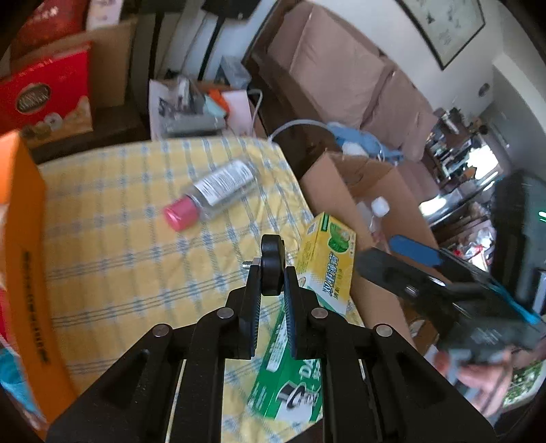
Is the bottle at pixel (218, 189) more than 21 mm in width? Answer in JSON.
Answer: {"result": true}
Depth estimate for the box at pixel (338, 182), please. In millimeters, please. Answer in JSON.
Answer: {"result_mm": 281}
